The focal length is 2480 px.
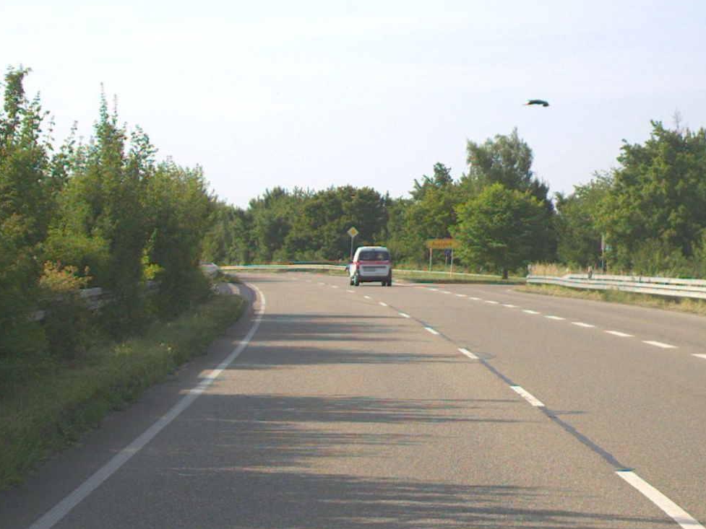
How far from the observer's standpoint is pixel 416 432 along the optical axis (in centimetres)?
2177

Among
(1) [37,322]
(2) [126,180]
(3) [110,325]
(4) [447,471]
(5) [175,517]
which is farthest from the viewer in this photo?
(2) [126,180]

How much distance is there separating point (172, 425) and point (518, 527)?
8540 millimetres

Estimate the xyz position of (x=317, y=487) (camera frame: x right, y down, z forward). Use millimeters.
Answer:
(-240, 1495, 16684)

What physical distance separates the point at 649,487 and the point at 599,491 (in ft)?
1.66

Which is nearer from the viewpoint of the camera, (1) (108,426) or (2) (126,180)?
(1) (108,426)

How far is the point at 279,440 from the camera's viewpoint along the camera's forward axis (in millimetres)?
20723

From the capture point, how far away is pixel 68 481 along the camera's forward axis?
17017 mm

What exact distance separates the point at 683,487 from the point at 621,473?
3.08 ft

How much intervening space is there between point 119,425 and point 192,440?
1692 mm

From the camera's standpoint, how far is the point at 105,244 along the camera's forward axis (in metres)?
34.7

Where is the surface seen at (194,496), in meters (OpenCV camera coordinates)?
(-1.02, 1.48, 15.93)

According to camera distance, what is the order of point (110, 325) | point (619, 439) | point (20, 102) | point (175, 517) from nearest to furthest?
point (175, 517)
point (619, 439)
point (20, 102)
point (110, 325)

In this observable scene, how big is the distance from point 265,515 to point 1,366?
6351 mm

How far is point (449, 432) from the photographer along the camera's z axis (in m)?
21.9

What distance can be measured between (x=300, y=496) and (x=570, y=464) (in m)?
3.24

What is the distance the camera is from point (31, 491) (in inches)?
631

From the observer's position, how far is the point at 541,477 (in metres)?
17.5

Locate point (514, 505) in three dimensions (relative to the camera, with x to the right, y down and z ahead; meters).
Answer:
(1.01, 1.51, 15.59)

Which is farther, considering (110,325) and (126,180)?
(126,180)

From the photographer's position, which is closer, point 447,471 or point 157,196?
point 447,471

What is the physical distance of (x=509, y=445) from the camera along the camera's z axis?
20.4 m

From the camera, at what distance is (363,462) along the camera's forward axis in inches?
732
